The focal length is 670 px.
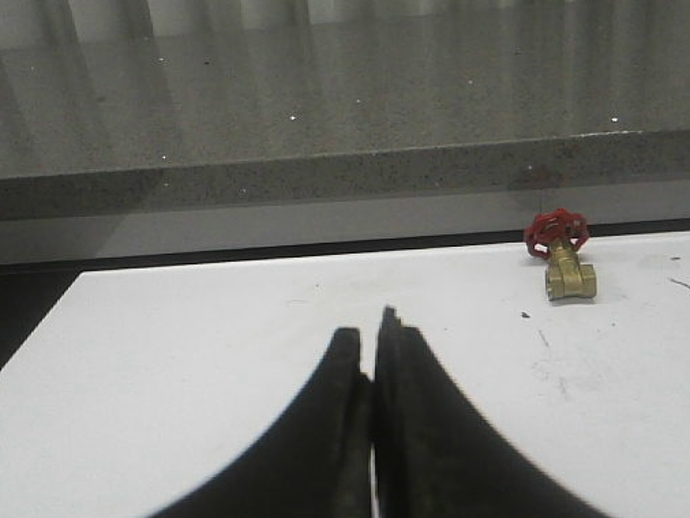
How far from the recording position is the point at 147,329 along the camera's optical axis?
538 millimetres

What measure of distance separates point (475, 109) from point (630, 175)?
0.159 m

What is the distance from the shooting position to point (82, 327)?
1.806 feet

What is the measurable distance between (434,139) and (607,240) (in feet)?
0.567

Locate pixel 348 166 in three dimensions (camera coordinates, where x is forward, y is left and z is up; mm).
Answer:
(573, -3, 79)

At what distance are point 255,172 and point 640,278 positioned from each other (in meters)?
0.327

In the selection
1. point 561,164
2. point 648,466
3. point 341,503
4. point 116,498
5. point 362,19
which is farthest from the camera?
point 362,19

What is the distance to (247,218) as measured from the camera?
60.7cm

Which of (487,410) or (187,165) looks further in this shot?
(187,165)

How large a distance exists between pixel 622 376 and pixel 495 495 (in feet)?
1.279

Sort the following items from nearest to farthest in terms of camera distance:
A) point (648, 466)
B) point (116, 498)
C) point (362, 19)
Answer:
point (648, 466) → point (116, 498) → point (362, 19)

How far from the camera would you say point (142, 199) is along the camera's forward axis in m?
0.604

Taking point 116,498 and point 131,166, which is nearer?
point 116,498

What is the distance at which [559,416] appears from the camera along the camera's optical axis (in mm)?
397

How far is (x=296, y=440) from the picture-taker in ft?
0.265

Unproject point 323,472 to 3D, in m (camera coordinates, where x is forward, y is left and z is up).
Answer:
(0.073, 0.002, -0.023)

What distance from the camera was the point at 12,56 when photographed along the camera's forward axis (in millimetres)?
1153

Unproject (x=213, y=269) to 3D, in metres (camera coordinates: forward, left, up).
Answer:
(0.609, 0.118, -0.009)

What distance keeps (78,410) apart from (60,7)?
0.965 meters

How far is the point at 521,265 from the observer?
0.550 meters

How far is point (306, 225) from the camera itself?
1.991 ft

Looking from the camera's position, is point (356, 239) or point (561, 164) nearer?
point (561, 164)

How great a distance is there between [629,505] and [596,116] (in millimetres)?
349
